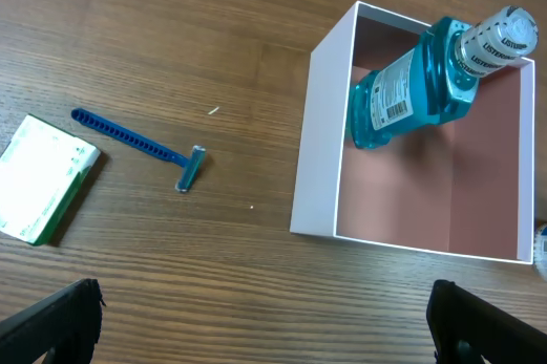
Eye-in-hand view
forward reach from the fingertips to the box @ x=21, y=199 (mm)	147
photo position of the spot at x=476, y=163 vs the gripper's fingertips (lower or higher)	higher
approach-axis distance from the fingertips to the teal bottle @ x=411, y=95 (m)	0.193
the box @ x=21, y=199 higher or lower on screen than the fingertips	higher
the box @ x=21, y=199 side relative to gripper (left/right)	left
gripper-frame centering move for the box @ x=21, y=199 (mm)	181 to the left / 54 down
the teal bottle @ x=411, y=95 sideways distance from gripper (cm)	11.3 to the right
